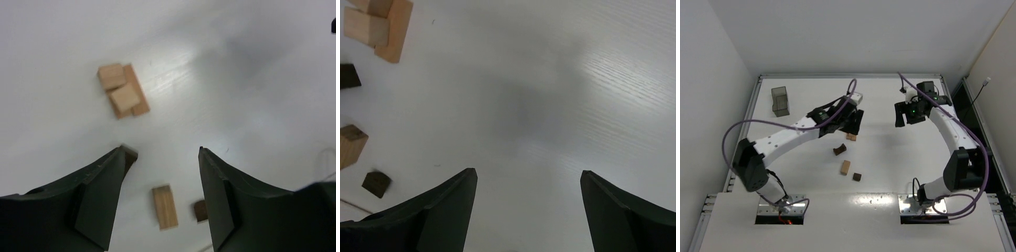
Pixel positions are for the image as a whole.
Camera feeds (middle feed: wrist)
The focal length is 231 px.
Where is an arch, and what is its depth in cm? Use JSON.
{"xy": [349, 76], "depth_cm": 29.5}
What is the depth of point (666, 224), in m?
0.06
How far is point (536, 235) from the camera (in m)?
0.35
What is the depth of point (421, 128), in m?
0.32
